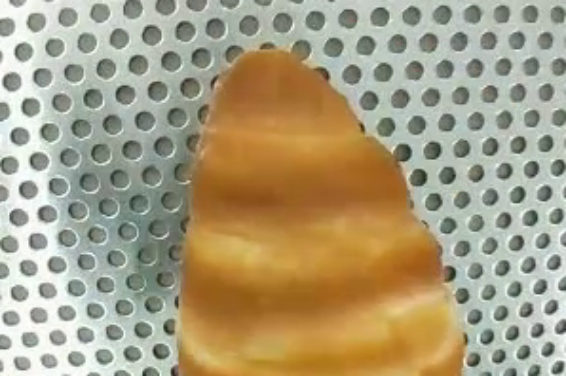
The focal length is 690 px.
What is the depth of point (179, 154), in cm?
17.1
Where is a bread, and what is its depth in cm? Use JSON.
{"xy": [320, 337], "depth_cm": 14.2}
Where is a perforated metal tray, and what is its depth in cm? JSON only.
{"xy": [547, 0], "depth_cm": 16.5}
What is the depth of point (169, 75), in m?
0.164
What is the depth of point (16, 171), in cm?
16.8
